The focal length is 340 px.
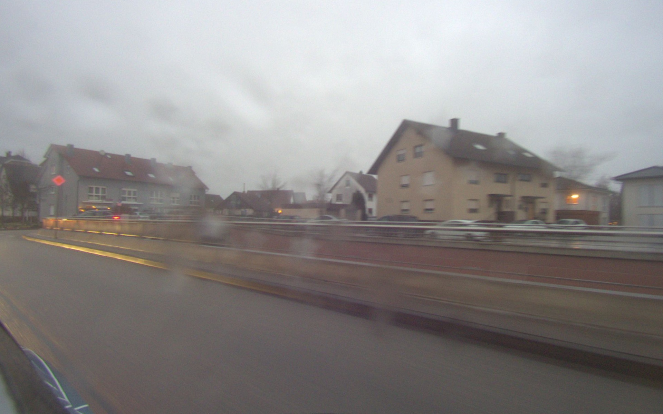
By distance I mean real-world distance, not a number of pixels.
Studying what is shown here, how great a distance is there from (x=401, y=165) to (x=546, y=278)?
2667 cm

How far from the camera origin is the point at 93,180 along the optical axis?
48.4 metres

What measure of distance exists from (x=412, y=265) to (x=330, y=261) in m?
4.36

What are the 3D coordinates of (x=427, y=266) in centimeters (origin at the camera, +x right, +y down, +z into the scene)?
(408, 238, 1385)

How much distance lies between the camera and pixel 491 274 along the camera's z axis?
1221 centimetres

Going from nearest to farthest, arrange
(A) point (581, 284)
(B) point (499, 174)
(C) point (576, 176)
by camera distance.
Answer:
(A) point (581, 284), (C) point (576, 176), (B) point (499, 174)

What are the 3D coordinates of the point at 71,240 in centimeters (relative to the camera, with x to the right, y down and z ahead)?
(-1211, 161, 1637)

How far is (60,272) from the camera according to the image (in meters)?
8.74

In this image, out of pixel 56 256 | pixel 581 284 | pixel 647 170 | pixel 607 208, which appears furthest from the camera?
pixel 607 208

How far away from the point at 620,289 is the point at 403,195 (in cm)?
2676

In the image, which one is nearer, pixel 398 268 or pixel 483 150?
pixel 398 268

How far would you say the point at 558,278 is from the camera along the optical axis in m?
11.0

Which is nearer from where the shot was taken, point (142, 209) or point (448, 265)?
point (448, 265)

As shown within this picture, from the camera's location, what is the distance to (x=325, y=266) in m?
17.3

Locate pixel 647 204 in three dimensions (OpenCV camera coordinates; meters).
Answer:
(33.29, -0.11, 35.68)

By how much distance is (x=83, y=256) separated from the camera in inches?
471

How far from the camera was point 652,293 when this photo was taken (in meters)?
9.53

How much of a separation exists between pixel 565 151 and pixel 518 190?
22700 mm

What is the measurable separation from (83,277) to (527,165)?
39065mm

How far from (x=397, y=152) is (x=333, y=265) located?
78.0 feet

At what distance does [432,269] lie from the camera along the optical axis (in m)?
13.6

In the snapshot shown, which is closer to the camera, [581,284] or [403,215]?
[581,284]

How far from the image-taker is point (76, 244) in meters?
15.0
